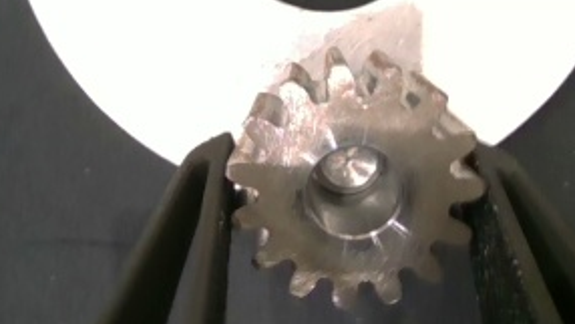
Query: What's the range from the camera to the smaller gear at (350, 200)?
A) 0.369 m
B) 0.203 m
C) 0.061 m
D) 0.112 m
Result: D
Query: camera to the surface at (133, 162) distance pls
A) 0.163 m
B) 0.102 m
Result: A
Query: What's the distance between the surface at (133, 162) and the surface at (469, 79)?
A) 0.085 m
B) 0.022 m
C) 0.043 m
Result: A
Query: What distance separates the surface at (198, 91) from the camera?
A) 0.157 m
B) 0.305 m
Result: A
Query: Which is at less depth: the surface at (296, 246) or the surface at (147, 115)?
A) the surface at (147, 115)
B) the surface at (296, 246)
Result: B
